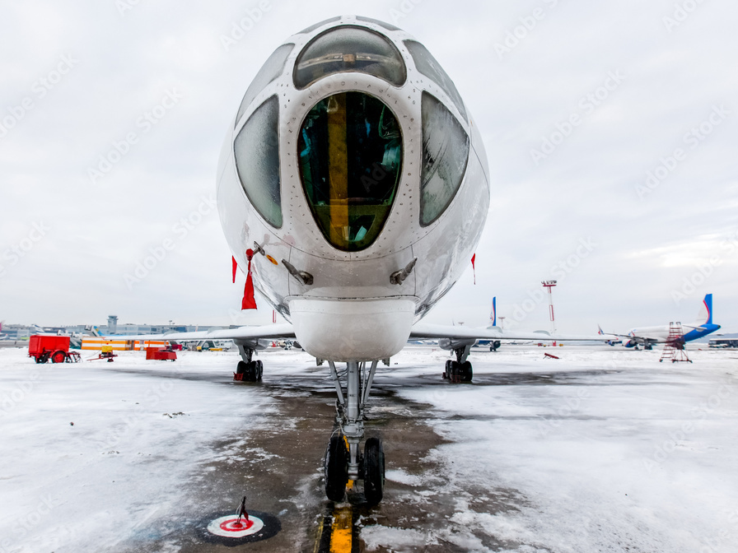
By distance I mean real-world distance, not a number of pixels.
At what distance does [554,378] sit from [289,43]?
16226 mm

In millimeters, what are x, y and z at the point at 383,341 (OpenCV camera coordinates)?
(100, 471, 2941)

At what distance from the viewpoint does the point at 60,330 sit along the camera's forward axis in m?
76.9

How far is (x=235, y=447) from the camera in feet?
18.7

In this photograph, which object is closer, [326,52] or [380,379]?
[326,52]

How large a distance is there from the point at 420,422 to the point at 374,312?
17.8 feet

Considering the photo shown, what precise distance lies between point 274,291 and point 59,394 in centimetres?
1031

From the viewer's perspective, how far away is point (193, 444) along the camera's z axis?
579cm

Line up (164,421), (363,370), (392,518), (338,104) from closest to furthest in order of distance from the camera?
(338,104) < (392,518) < (363,370) < (164,421)

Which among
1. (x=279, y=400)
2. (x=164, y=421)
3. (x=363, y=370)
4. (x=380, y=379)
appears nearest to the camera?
(x=363, y=370)

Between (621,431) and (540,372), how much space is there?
12366mm

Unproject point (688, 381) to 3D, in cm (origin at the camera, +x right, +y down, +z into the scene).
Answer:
(1120, 369, 1480)

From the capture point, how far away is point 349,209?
7.65 feet

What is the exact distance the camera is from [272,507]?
3692mm

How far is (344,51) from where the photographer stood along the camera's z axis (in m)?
2.18

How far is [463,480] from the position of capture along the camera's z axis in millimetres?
4488

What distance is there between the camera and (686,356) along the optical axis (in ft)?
93.8

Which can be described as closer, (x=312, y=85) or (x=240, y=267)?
(x=312, y=85)

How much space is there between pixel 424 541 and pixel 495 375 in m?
14.9

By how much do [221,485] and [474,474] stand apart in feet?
9.14

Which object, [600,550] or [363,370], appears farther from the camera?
[363,370]

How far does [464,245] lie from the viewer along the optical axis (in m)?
3.36

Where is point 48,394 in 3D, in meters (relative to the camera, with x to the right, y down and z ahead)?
(-8.18, 3.01, 10.00)
